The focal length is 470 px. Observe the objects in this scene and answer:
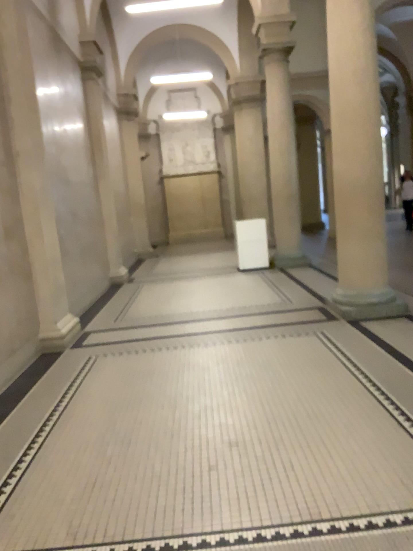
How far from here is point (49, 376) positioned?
4.21 meters

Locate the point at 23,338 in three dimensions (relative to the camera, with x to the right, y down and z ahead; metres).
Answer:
(-1.81, 0.63, 4.61)

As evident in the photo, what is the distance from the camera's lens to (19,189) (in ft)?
15.8

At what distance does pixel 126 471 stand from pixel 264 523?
87 centimetres

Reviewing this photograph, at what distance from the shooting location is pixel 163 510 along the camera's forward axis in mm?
2225

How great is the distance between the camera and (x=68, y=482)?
2.53 meters

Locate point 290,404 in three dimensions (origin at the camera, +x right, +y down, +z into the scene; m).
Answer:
(0.57, 0.90, 3.20)

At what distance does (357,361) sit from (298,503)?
75.3 inches

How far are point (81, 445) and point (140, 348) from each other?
6.25ft

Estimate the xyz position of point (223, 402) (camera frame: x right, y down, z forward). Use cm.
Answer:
(12, 92, 334)

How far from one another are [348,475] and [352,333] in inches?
95.6

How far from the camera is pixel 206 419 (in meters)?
3.10

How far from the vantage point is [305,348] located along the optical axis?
432 centimetres

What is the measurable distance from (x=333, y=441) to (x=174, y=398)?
50.0 inches

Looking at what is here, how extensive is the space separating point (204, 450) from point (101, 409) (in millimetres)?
1032

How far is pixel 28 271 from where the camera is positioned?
4.83m

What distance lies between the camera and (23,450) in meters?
2.93

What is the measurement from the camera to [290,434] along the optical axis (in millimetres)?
2799
